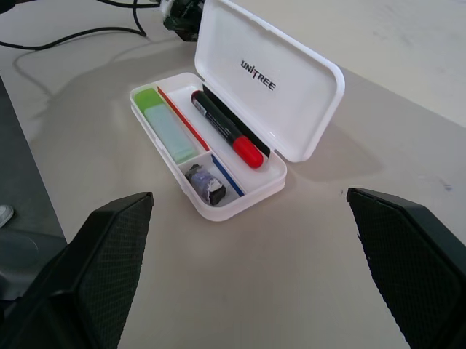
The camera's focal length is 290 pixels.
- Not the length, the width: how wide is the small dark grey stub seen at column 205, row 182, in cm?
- 2.1 cm
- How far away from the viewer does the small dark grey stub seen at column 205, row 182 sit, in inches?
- 10.0 in
